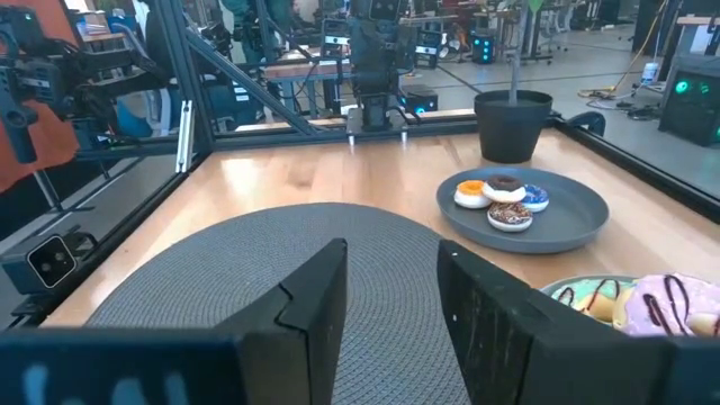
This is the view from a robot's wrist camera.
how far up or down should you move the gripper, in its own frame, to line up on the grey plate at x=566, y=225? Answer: It's 0.115 meters down.
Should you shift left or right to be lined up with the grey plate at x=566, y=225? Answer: I'm going with right.
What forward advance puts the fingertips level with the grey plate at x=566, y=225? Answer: About 0.286 meters, forward only.
